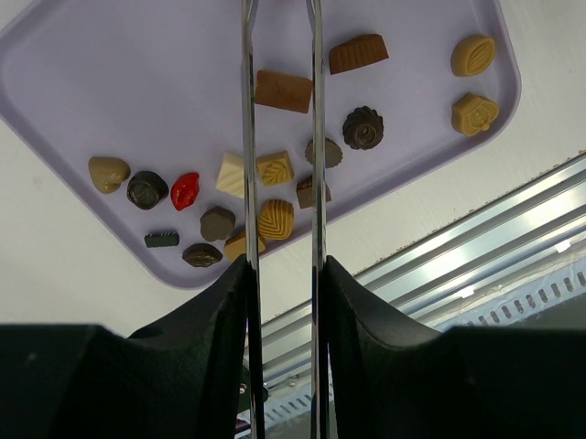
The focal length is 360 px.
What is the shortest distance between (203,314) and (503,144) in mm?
256

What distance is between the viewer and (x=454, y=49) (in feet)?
0.742

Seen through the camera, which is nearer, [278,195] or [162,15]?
[162,15]

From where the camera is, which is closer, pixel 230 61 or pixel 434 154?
pixel 230 61

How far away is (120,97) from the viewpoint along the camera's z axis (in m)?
0.246

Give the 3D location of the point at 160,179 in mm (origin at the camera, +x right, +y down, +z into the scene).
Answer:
(-101, -32, 272)

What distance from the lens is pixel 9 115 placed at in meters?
0.247

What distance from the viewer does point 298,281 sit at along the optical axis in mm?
321

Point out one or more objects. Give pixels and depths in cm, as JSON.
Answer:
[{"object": "lavender tray", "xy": [138, 74], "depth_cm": 23.9}, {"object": "chocolate", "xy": [282, 91], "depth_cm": 22.6}]

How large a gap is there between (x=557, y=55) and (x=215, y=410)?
0.931 feet

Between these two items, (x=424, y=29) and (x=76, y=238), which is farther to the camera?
(x=76, y=238)

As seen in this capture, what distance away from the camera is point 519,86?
0.743 feet

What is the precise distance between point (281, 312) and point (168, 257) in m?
0.115

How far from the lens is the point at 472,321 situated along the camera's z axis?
33.7 centimetres

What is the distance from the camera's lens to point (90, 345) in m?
0.034

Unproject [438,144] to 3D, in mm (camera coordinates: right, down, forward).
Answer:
(104, -55, 257)

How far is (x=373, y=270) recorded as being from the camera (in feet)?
1.030

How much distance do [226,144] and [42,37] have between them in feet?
0.438
